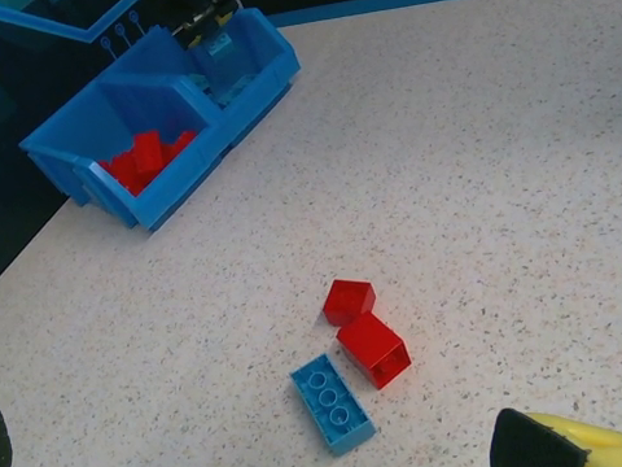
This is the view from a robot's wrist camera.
Prompt: In OpenGL-style texture coordinates with v = 0 at the bottom of the image, which has the greater v, the blue brick at <344, 424> or the red lego at <369, 343>?
Response: the red lego

Prompt: If you crop this photo a little at a time from the bottom edge, which of the red lego at <369, 343> or the blue brick at <344, 424> gets cut off first?
Response: the blue brick

